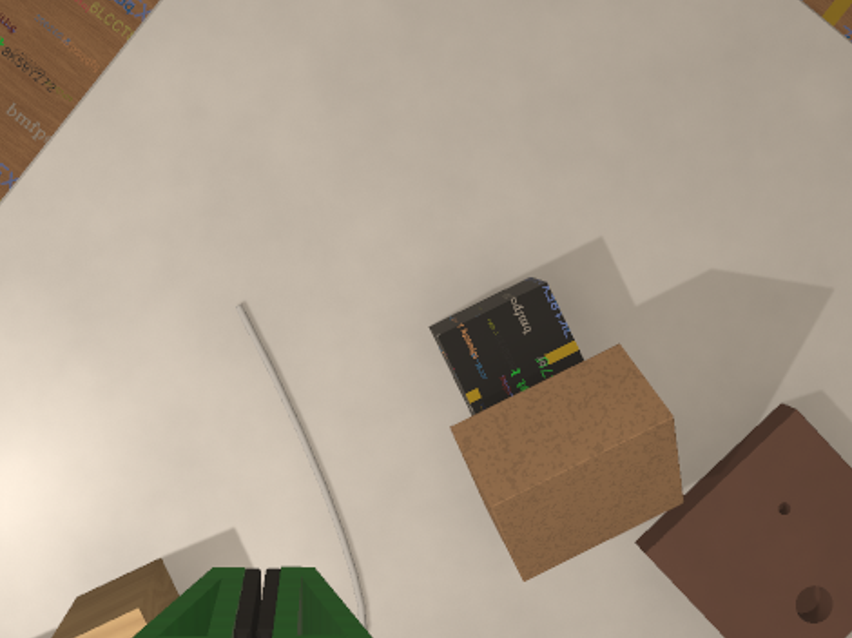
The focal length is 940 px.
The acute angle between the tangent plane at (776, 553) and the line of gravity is 90 deg.
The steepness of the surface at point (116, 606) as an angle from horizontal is 90 deg.
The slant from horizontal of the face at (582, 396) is 48 deg.
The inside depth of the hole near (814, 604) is 0.013 meters.
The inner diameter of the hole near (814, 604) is 0.021 meters.
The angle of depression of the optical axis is 81 deg.
